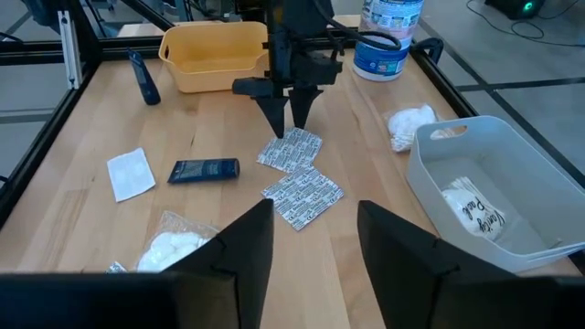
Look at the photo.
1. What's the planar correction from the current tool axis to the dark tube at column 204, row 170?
You'd move 13.7 centimetres to the left and 10.4 centimetres down.
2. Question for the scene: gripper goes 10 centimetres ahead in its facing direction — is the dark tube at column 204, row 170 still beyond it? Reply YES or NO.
YES
